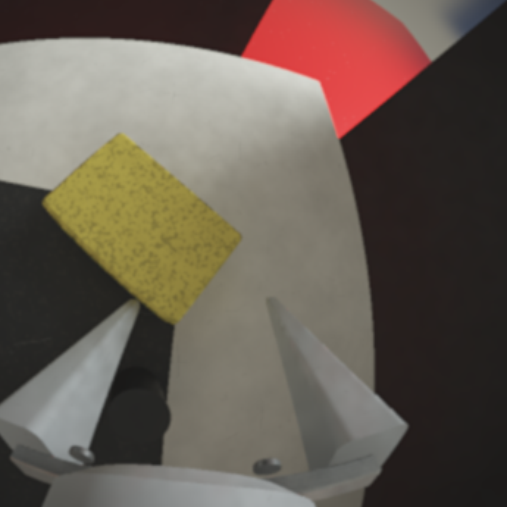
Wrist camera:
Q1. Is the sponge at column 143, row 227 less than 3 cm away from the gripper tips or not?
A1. No.

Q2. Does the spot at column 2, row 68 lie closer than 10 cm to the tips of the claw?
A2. No.

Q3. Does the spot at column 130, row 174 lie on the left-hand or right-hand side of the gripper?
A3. I'd say left.

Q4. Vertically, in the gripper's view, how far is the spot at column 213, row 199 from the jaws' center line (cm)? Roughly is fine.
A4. About 5 cm up.

